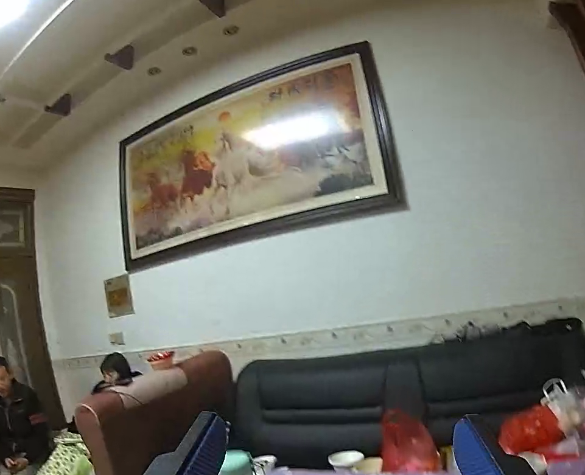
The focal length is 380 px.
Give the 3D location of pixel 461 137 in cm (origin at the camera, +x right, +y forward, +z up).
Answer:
(84.1, 174.8, 55.0)

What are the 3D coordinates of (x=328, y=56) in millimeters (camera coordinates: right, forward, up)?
(179, 2058, 1103)

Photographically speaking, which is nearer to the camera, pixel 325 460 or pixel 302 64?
pixel 325 460

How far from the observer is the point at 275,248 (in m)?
2.083

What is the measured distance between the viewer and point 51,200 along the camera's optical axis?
3042 mm

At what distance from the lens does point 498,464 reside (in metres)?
0.075

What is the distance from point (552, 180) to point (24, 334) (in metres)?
4.059

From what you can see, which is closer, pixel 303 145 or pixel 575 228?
pixel 575 228

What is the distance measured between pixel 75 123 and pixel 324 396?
9.496 feet

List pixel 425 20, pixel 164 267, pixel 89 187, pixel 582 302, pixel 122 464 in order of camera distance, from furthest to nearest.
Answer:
pixel 89 187
pixel 164 267
pixel 425 20
pixel 582 302
pixel 122 464

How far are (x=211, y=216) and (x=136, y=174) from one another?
0.800 m

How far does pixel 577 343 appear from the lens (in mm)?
1244

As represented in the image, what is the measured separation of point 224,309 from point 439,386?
1304mm

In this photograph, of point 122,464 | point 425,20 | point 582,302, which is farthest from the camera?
point 425,20

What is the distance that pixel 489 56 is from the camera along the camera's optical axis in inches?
67.66

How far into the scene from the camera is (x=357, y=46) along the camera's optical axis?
6.543 feet

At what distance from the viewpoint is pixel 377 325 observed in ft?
6.010

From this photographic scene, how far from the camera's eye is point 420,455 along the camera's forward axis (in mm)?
997

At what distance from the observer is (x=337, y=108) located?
6.578 ft

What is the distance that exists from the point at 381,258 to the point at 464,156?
0.688 m

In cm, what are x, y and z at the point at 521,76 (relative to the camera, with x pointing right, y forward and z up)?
(118.4, 164.2, 95.9)

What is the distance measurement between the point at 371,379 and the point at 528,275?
93.3 centimetres

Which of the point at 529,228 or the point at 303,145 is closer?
the point at 529,228
